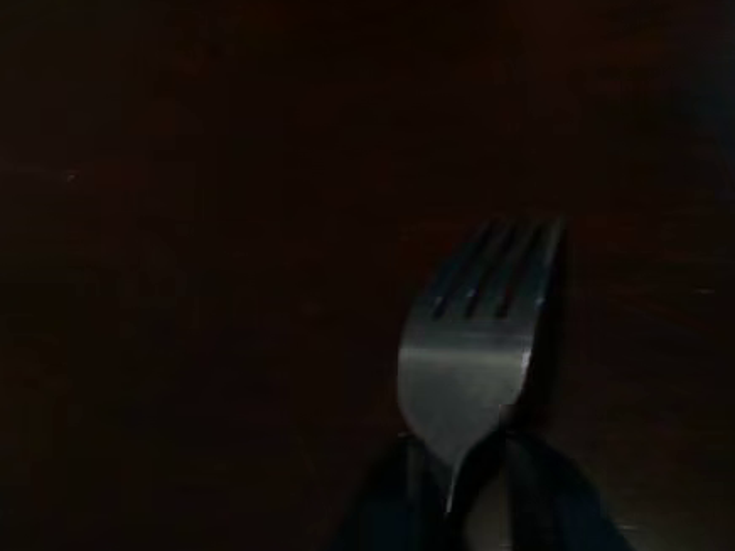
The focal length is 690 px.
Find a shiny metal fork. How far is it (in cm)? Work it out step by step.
Location: (471, 326)
Edges: (402, 339), (526, 371)
Size in the image = sqrt((526 - 402)^2 + (371 - 339)^2) = 128 px
Actual size: about 2.1 cm
Distance from the camera = focal length * actual size / size in the image = 690 * 2.1 / 128 = 11.3 cm
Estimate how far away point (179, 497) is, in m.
0.115
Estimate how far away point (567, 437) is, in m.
0.103
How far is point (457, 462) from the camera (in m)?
0.109
